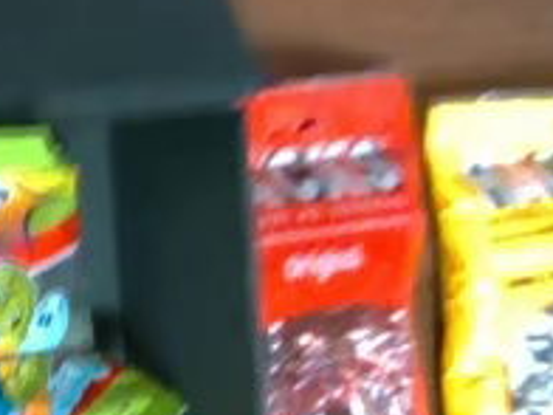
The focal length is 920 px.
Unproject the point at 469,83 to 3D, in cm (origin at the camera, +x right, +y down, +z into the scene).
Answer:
(7.2, -4.9, 38.2)

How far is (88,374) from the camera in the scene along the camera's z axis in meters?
0.264

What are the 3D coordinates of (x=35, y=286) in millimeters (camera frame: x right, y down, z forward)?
(-65, 22, 243)

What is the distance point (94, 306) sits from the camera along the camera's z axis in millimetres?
288

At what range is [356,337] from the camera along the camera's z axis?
1.036ft

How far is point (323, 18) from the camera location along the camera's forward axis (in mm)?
338

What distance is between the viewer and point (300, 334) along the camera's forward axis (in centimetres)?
30.2

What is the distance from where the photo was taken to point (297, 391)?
0.992 ft

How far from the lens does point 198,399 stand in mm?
256

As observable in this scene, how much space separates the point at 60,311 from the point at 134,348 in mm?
39

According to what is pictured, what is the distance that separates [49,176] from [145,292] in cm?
5.2

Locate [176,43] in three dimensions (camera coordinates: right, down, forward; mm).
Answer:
(-24, -39, 216)

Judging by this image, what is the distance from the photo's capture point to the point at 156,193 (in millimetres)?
268

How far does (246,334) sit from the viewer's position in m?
0.241

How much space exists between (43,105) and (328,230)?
139 millimetres

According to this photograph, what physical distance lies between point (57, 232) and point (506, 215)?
0.184 metres

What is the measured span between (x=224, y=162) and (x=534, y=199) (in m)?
0.170

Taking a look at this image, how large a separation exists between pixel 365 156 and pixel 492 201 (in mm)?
58
